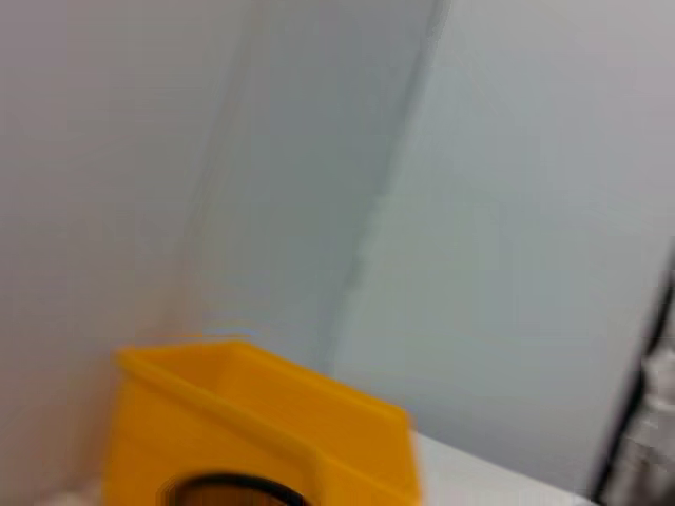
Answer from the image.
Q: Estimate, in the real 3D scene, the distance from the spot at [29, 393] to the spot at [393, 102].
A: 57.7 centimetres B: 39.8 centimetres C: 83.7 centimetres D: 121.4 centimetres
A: A
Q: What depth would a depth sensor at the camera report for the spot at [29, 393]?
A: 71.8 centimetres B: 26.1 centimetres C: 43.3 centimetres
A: C
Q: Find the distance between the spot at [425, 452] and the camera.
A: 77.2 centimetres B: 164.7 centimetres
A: A
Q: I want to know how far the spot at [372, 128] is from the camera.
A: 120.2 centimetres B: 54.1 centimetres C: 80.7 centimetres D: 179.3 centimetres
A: C
